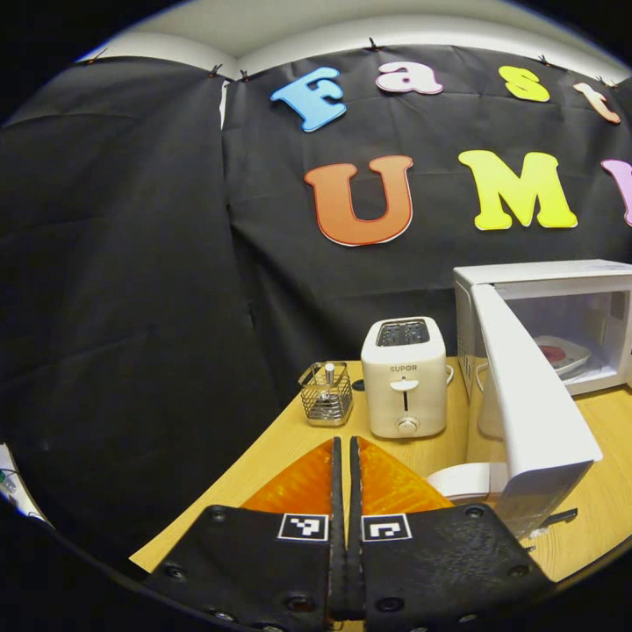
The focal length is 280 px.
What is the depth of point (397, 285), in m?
0.73
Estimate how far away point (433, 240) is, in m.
0.70
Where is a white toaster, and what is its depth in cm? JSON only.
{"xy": [402, 352], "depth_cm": 36.2}
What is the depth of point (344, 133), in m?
0.66
